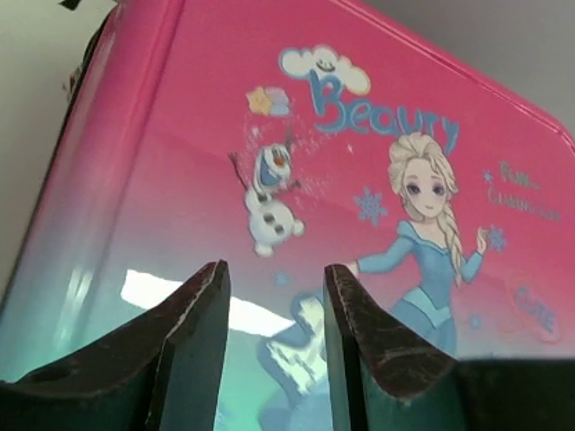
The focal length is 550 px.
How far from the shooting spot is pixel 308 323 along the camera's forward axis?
276 millimetres

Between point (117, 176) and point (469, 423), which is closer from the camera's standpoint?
point (469, 423)

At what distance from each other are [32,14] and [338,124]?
0.34 meters

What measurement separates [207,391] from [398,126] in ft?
0.80

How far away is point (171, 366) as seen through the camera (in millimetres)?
90

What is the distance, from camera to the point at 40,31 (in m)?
0.49

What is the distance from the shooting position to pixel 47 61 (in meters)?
0.49

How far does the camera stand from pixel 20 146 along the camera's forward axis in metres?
0.45

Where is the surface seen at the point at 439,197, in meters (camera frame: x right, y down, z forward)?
(0.094, -0.011, 0.335)

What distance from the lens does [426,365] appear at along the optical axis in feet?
0.26

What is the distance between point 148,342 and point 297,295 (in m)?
0.19

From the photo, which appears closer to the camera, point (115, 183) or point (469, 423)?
point (469, 423)

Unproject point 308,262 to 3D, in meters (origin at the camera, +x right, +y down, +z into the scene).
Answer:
(0.011, 0.024, 0.283)

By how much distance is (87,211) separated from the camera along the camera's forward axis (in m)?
0.24

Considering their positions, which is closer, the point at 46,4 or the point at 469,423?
the point at 469,423

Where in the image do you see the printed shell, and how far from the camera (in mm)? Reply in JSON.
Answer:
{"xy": [347, 153], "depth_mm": 312}

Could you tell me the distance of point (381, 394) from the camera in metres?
0.06

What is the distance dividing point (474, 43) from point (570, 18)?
0.268 ft
